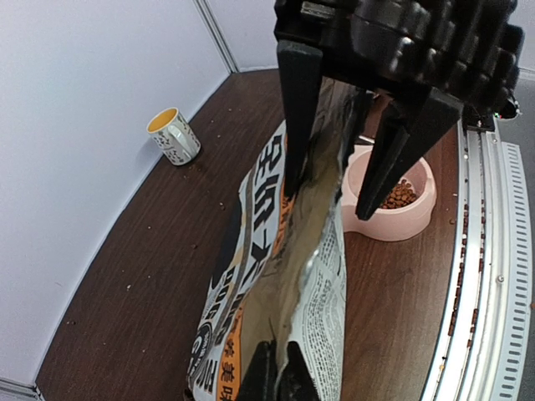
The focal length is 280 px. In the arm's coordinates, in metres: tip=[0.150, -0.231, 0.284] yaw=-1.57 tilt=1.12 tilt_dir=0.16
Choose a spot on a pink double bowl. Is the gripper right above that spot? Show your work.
Pink double bowl: at (390, 225)
Spot straight below the gripper: (311, 369)
Error right in the image ≈ 0.087 m
Error up in the image ≈ 0.195 m
Image right, in the arm's axes = (cos(yaw), sin(yaw)) = (cos(-1.57), sin(-1.57)) = (0.001, -1.000)
Image up, in the arm's axes = (-sin(yaw), cos(yaw)) = (1.000, 0.001)
Move = error right × image right + error up × image up = 0.087 × (0.001, -1.000) + 0.195 × (1.000, 0.001) = (0.195, -0.087) m
New position = tip + move = (0.150, -0.231) + (0.195, -0.087) = (0.345, -0.318) m
Length of the move = √(0.195² + (-0.087)²) = 0.214 m
Lined up (within 0.02 m)? 0.214 ≥ 0.02, so no
